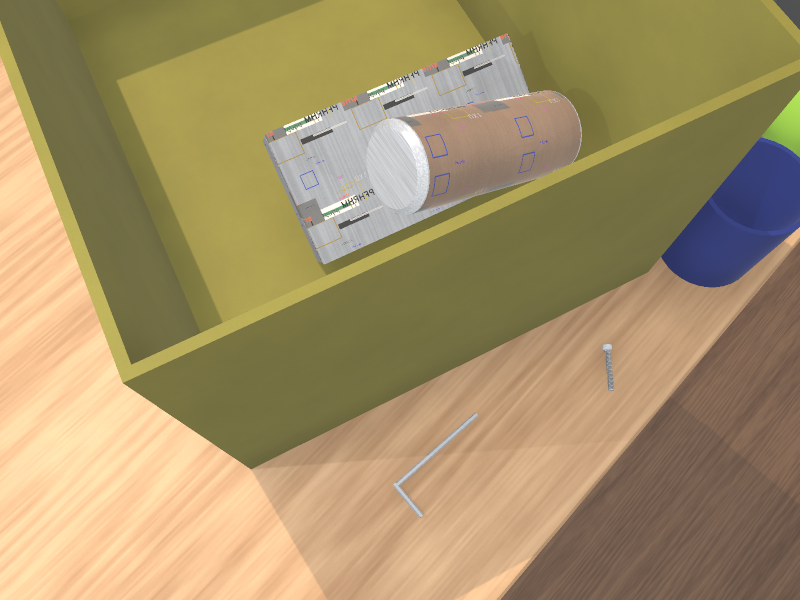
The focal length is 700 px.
nearer of the mug seen at x=748, y=203 and the can seen at x=470, y=149 - The can
farther from lens, the spot at pixel x=81, y=30 or the hex key seen at x=427, y=459 - The spot at pixel x=81, y=30
depth at the bolt seen at x=608, y=365 - 0.463 m
the spot at pixel x=772, y=213 camera distance - 0.467 m
depth to the spot at pixel x=187, y=240 - 0.498 m
the spot at pixel x=469, y=100 depth estimate - 0.467 m
the spot at pixel x=312, y=574 depth from viewpoint - 0.422 m
Distance (the hex key seen at x=427, y=459, the spot at pixel x=469, y=100) - 0.236 m
